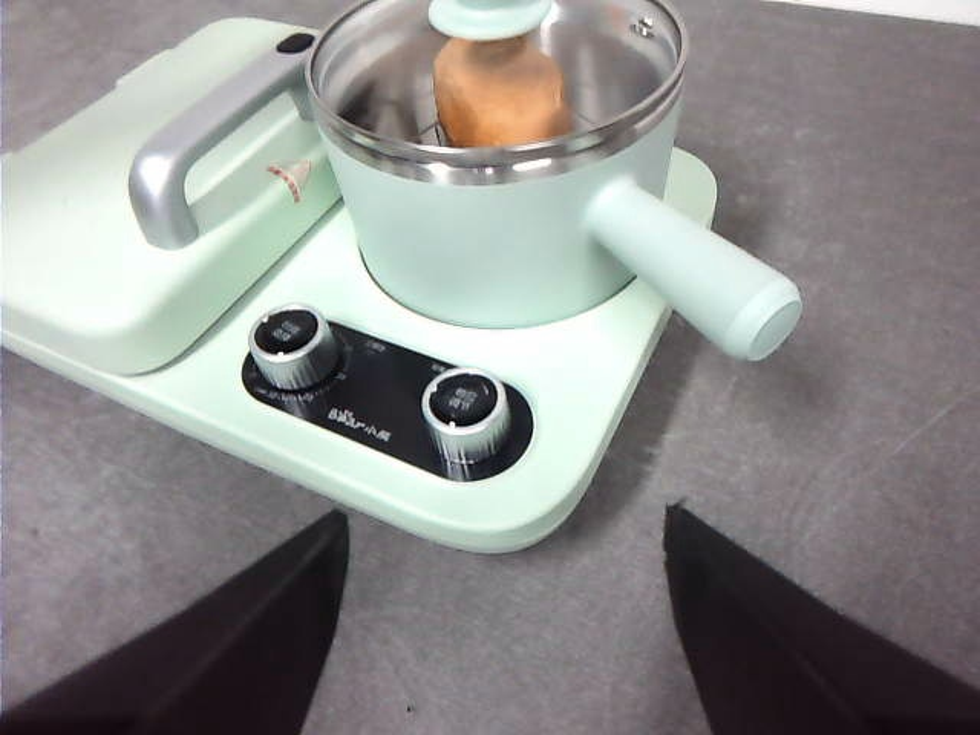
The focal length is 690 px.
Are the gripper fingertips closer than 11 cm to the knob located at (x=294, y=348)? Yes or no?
No

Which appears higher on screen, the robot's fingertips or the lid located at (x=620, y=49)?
The lid located at (x=620, y=49)

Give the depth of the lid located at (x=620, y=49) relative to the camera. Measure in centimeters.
31.6 cm

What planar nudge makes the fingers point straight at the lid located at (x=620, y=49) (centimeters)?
5.4 cm right and 9.2 cm up

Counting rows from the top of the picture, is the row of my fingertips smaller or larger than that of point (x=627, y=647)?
Smaller

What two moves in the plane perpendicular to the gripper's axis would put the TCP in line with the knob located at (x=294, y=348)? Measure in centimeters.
8.7 cm left and 2.5 cm down

